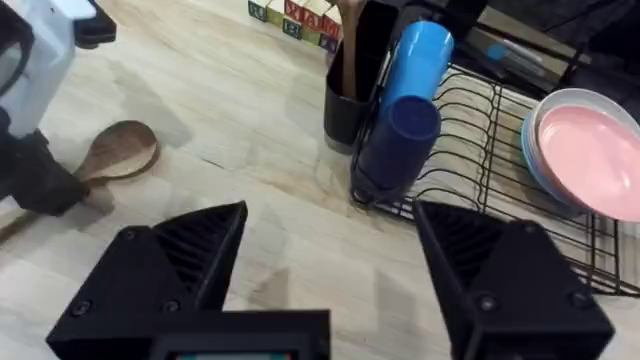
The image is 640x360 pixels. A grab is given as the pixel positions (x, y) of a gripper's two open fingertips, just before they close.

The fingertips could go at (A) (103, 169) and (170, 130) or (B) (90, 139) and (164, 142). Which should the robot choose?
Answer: B

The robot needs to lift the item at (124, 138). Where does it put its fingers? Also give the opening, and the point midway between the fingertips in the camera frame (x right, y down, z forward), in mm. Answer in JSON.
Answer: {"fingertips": [[83, 152], [160, 161]], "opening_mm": 90, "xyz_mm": [-247, -21, 445]}

